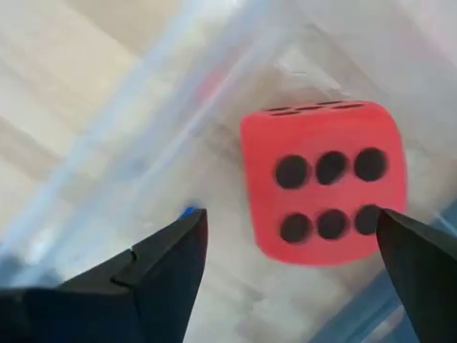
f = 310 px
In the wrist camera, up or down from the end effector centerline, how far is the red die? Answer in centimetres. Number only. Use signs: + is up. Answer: 1.1
